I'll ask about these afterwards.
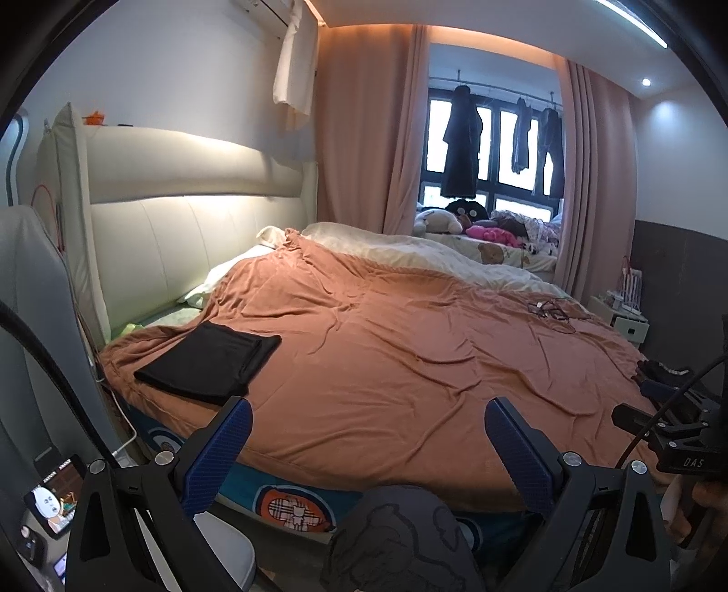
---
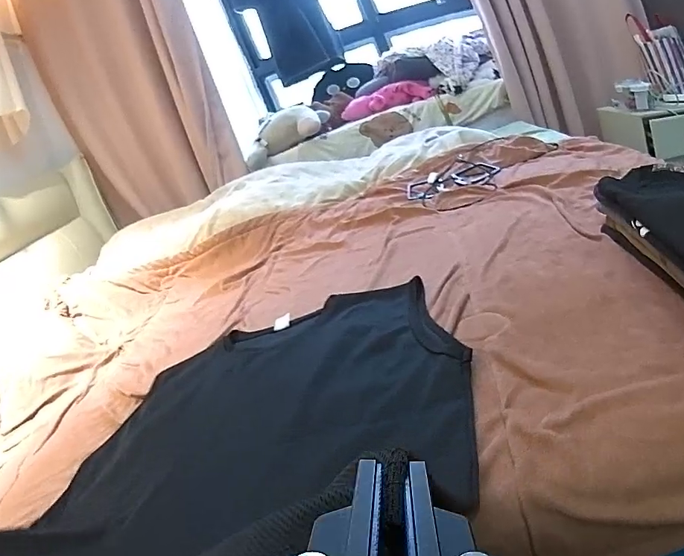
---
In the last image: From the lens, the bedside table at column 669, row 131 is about 130.0 cm away.
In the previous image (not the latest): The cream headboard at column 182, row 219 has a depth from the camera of 76.2 cm.
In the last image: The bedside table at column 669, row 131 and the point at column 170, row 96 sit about 169.5 cm from each other.
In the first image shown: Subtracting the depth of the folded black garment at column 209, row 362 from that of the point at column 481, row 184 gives 177.1 cm.
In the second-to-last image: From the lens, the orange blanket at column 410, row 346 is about 68.5 cm away.
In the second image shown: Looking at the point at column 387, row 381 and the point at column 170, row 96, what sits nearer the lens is the point at column 387, row 381.
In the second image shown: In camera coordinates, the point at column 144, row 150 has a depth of 146.9 cm.
